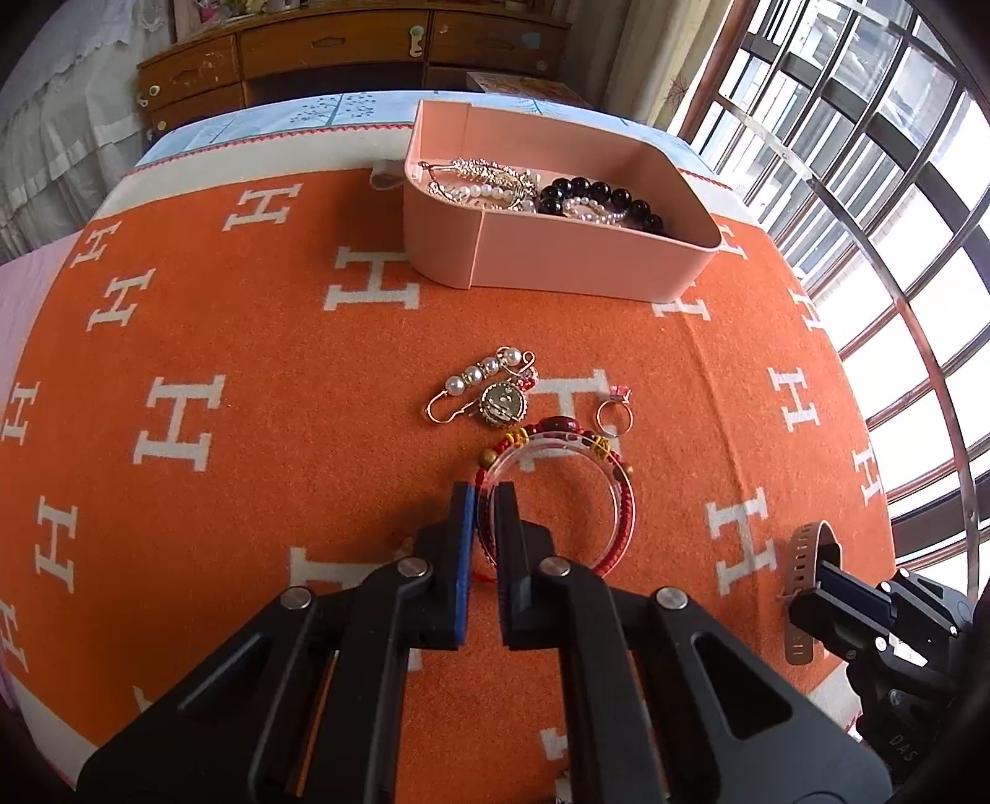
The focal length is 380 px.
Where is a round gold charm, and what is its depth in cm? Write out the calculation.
Pixel: (503, 400)
Opposite edges: (479, 412), (525, 396)
Size in the image = √((525 − 479)² + (412 − 396)²) = 49 px
Actual size ≈ 2.0 cm
Distance = focal length × actual size / size in the image = 380 × 2.0 / 49 = 15.5 cm
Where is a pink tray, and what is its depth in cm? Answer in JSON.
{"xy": [462, 247], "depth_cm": 16.2}
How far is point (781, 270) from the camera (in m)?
0.27
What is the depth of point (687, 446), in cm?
16.5
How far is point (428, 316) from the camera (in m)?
0.18
